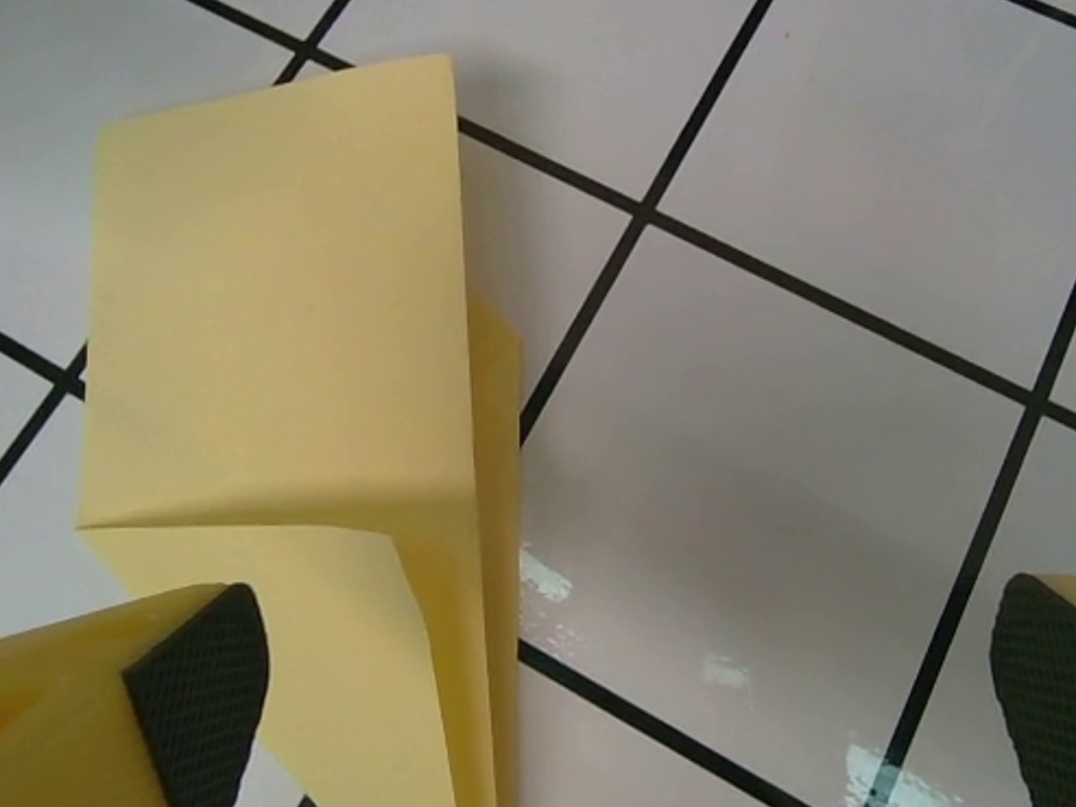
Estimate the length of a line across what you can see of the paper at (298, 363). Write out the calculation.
Physical size ≈ 15.3 cm
Endpoints: (294, 777), (301, 83)
Size in pixels = √((301 - 294)² + (777 - 83)²) = 694 px
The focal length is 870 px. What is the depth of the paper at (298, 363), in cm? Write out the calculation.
Distance from the camera = focal length · physical size / size in pixels = 870 · 15.3 / 694 = 19.2 cm
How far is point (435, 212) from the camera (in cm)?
18.7
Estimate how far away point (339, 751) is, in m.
0.173
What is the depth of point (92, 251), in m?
0.208
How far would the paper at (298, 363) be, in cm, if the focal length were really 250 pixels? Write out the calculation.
Distance from the camera = focal length · physical size / size in pixels = 250 · 15.3 / 694 = 5.5 cm
